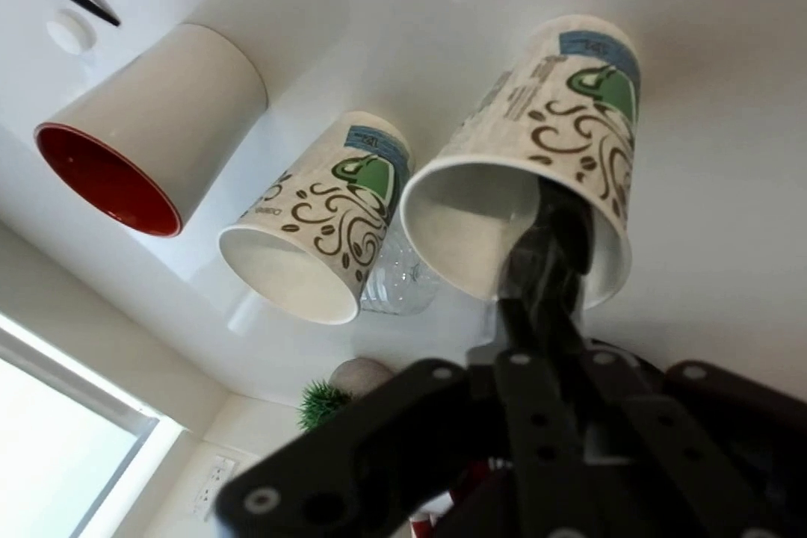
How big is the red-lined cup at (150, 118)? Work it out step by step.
Physical span ≈ 12.9 cm
Edge pixels: (92, 203), (212, 30)
Span in pixels = √((212 - 92)² + (203 - 30)²) = 211 px
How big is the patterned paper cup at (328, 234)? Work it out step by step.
Physical span ≈ 12.6 cm
Edge pixels: (265, 297), (410, 155)
Span in pixels = √((410 - 265)² + (297 - 155)²) = 203 px
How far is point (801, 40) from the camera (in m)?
0.217
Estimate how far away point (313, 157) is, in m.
0.313
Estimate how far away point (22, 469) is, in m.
0.881
